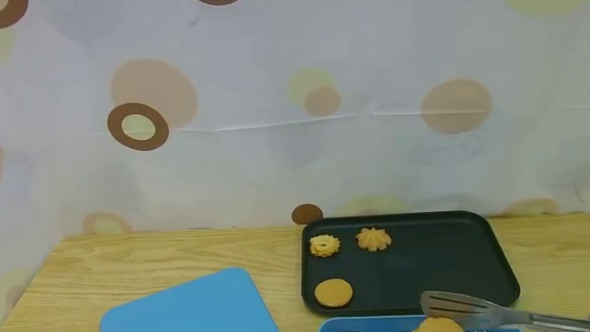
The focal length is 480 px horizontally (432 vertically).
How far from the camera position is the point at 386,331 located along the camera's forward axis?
462mm

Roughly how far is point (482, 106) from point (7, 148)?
0.579 m

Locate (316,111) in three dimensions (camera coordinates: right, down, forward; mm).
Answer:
(25, -70, 557)

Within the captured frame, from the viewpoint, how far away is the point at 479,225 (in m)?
0.609

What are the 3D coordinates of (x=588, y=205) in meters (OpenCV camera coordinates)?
(0.373, 0.057, 0.618)

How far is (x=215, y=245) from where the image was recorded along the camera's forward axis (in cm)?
64.4

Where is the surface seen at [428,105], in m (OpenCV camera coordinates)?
(0.150, -0.075, 0.549)

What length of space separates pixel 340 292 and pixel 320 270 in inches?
1.91

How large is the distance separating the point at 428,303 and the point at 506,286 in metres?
0.159

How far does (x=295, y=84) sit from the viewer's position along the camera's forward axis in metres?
0.536

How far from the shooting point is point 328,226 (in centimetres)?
64.1

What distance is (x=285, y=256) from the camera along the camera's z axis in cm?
60.4

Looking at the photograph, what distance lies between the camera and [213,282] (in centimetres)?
57.4

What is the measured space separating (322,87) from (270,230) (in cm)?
23.5

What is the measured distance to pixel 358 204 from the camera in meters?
0.642

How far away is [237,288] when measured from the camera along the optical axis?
0.562m
